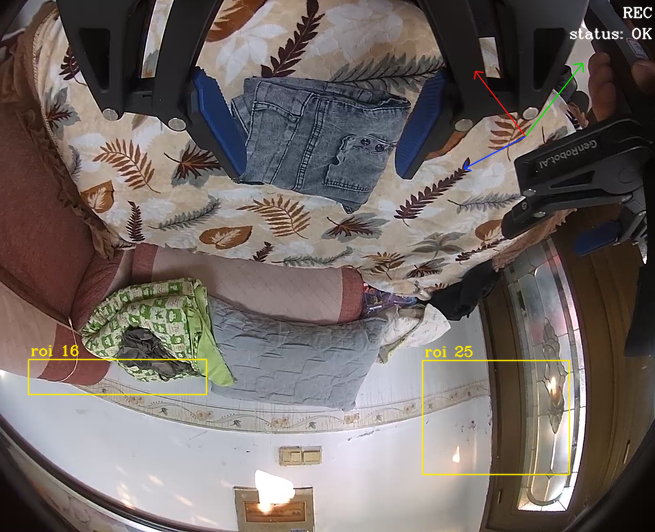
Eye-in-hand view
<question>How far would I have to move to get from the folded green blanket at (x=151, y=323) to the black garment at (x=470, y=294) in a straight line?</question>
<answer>My estimate is 106.0 centimetres.</answer>
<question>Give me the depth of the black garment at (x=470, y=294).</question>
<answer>Its depth is about 82.2 centimetres.</answer>
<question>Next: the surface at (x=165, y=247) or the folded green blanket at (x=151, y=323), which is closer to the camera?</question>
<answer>The nearer one is the folded green blanket at (x=151, y=323).</answer>
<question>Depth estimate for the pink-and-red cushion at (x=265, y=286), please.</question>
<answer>Roughly 75.8 centimetres.</answer>
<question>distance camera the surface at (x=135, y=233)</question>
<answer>Estimated at 61.7 centimetres.</answer>
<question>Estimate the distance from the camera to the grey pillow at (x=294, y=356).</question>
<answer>71.3 centimetres or so.</answer>
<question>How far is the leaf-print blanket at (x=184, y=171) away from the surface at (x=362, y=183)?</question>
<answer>About 34.6 centimetres.</answer>
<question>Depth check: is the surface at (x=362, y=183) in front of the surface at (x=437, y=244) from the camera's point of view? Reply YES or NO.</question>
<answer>YES</answer>
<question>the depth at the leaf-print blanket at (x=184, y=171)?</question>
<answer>Around 43.3 centimetres.</answer>
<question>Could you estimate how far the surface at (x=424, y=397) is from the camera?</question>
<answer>Close to 99.7 centimetres.</answer>
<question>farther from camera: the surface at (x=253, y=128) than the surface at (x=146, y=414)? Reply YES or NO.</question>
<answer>NO</answer>
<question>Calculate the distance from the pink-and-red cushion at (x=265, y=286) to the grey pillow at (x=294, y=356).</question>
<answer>Best guess: 23.5 centimetres.</answer>
